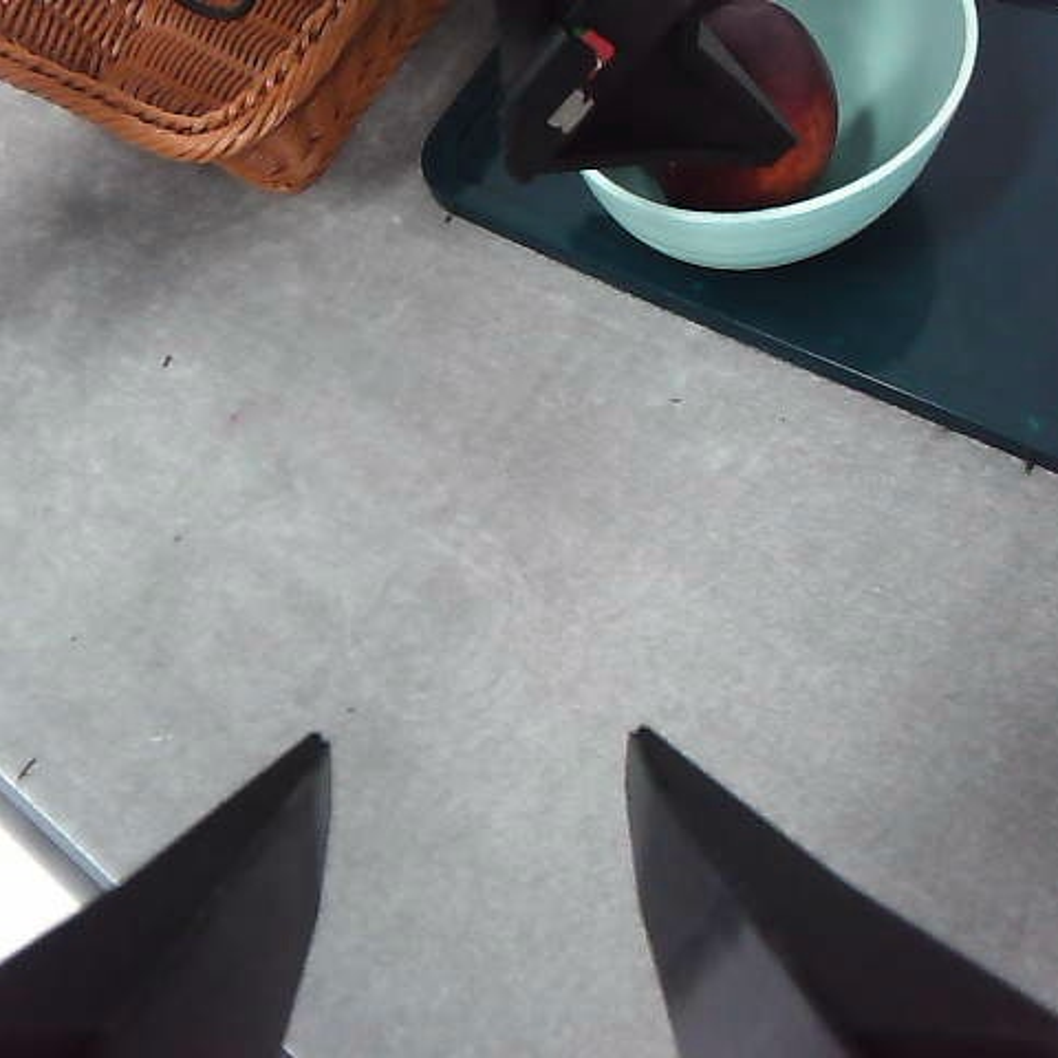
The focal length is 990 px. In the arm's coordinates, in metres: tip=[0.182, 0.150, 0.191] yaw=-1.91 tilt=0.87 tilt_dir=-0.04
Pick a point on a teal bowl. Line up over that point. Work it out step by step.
Teal bowl: pixel (900, 56)
Where the gripper would land: (675, 901)
Gap right in the image: about 0.091 m
Gap up in the image: about 0.230 m
Image right, in the arm's axes = (cos(yaw), sin(yaw)) = (cos(-1.91), sin(-1.91)) = (-0.333, -0.943)
Image up, in the arm's axes = (-sin(yaw), cos(yaw)) = (0.943, -0.333)
Move = gap right * image right + gap up * image up = 0.091 * (-0.333, -0.943) + 0.230 * (0.943, -0.333) = (0.187, -0.162) m
Target = tip + move = (0.182, 0.150) + (0.187, -0.162) = (0.369, -0.012) m
Distance to move = sqrt(0.187^2 + (-0.162)^2) = 0.247 m
Lined up before moving (within 0.02 m)? 0.247 >= 0.02, so no
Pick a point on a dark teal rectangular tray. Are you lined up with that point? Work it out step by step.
Dark teal rectangular tray: pixel (997, 307)
Where the gripper would land: (675, 901)
Gap right in the image: about 0.109 m
Gap up in the image: about 0.164 m
Image right, in the arm's axes = (cos(yaw), sin(yaw)) = (cos(-1.91), sin(-1.91)) = (-0.333, -0.943)
Image up, in the arm's axes = (-sin(yaw), cos(yaw)) = (0.943, -0.333)
Move = gap right * image right + gap up * image up = 0.109 * (-0.333, -0.943) + 0.164 * (0.943, -0.333) = (0.118, -0.157) m
Target = tip + move = (0.182, 0.150) + (0.118, -0.157) = (0.300, -0.007) m
Distance to move = sqrt(0.118^2 + (-0.157)^2) = 0.196 m
Lined up (within 0.02 m)? 0.196 >= 0.02, so no
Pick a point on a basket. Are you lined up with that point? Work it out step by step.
Basket: pixel (258, 93)
Where the gripper would land: (675, 901)
Gap right in the image: about -0.108 m
Gap up in the image: about 0.248 m
Image right, in the arm's axes = (cos(yaw), sin(yaw)) = (cos(-1.91), sin(-1.91)) = (-0.333, -0.943)
Image up, in the arm's axes = (-sin(yaw), cos(yaw)) = (0.943, -0.333)
Move = gap right * image right + gap up * image up = -0.108 * (-0.333, -0.943) + 0.248 * (0.943, -0.333) = (0.270, 0.019) m
Target = tip + move = (0.182, 0.150) + (0.270, 0.019) = (0.452, 0.169) m
Distance to move = sqrt(0.270^2 + 0.019^2) = 0.271 m
Lined up (within 0.02 m)? 0.271 >= 0.02, so no
